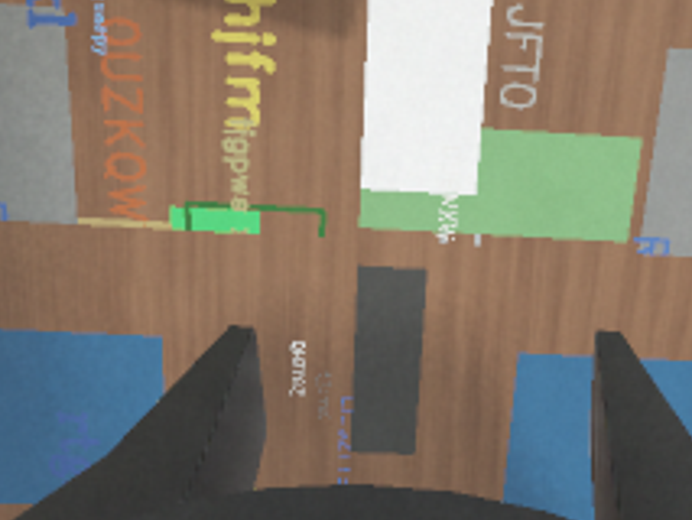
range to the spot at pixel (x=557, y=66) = 25.7 cm
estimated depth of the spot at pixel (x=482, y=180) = 27.0 cm
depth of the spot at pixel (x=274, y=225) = 27.9 cm
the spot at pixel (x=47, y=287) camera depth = 28.9 cm
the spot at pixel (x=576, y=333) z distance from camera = 28.7 cm
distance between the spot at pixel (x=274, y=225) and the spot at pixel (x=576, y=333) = 7.6 cm
